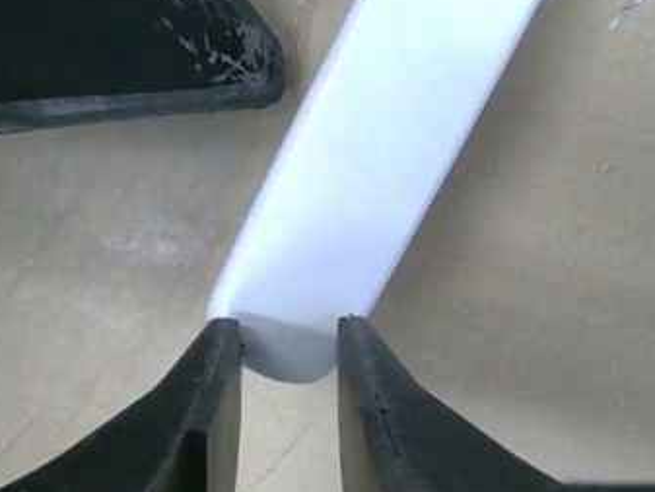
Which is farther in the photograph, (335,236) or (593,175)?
(593,175)

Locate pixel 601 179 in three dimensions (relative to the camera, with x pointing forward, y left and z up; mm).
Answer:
(181, -58, 14)

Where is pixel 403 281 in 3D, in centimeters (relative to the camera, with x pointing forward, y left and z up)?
(19.1, -1.7, -0.8)

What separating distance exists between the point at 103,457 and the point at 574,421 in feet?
0.453

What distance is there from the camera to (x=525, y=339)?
0.192m

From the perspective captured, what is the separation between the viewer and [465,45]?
13.7 cm

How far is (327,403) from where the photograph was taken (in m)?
0.200

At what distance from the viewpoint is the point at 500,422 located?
198mm

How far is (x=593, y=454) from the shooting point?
0.647ft

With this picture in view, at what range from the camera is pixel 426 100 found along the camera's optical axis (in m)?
0.139

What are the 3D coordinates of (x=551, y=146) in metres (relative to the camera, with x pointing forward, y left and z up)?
(0.181, -0.047, 0.021)

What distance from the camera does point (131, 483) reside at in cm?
7.6

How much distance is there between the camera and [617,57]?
0.175m

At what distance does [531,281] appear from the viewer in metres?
0.189

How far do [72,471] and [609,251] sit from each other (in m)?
0.137

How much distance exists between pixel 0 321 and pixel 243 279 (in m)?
0.088

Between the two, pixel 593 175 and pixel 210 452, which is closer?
pixel 210 452

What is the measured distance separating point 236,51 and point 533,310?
0.284 feet

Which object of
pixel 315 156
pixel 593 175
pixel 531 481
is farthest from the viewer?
pixel 593 175

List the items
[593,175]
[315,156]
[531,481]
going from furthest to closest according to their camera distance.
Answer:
[593,175] → [315,156] → [531,481]

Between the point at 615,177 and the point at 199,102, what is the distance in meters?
0.090

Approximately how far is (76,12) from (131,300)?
8.3 centimetres
